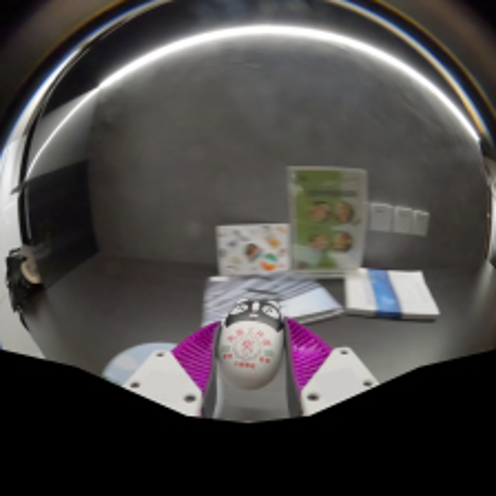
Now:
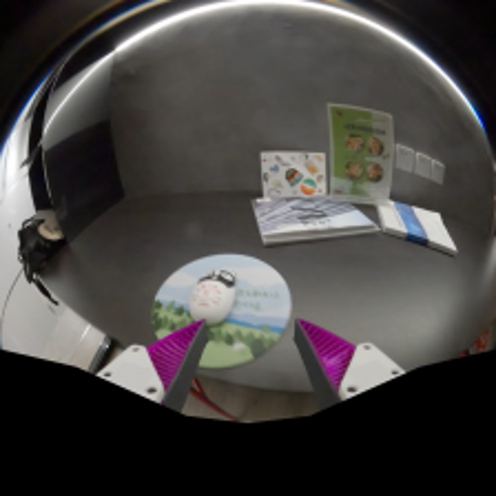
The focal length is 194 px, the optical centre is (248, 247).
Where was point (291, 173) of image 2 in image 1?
[249, 249]
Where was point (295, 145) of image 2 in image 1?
[256, 216]
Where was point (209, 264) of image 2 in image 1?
[150, 352]
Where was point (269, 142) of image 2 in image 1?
[228, 214]
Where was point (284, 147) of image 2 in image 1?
[244, 219]
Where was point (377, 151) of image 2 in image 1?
[346, 217]
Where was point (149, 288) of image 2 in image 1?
[100, 363]
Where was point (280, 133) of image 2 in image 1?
[240, 204]
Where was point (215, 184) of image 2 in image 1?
[177, 255]
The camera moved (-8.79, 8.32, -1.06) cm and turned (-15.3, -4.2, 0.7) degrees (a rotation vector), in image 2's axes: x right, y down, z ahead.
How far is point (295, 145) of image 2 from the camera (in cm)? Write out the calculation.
Same point in image 1: (256, 216)
Lens distortion: too large to triangulate
Estimated depth: about 55.7 cm
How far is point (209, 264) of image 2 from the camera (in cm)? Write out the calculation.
Same point in image 1: (150, 352)
Lens distortion: too large to triangulate
Estimated depth: about 36.2 cm
